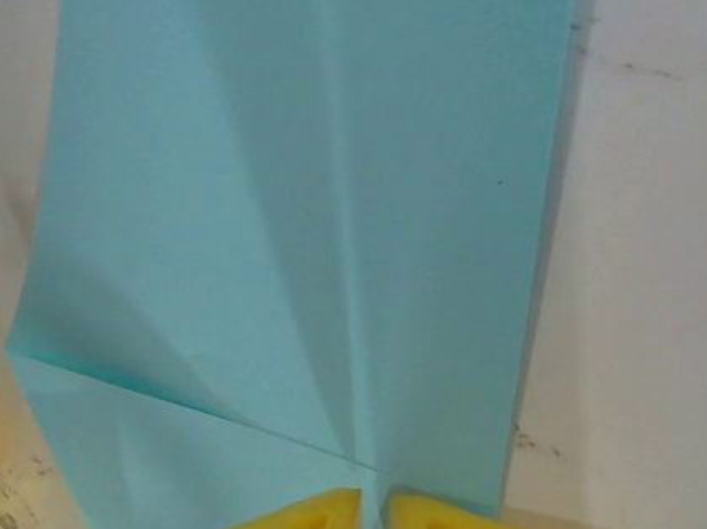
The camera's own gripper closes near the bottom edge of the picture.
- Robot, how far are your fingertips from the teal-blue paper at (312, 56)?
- About 0.070 m
